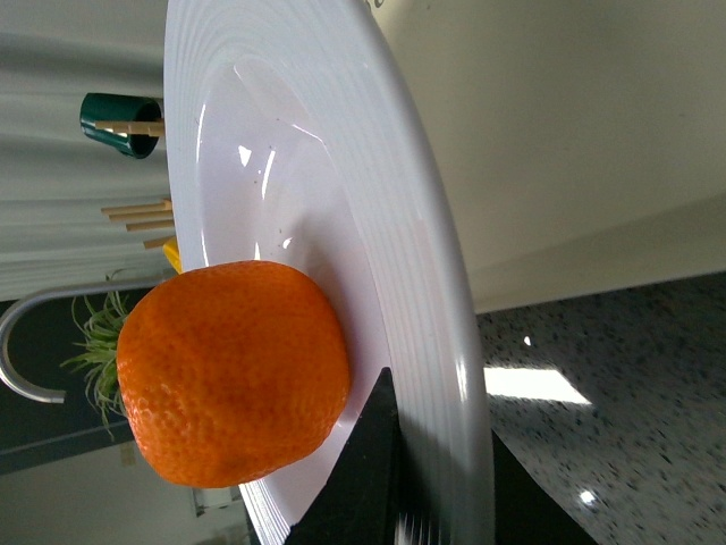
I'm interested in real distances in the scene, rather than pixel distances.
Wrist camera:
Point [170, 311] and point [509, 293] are 131mm apart.
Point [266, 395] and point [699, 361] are 124mm apart.
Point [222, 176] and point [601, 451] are 181mm apart.
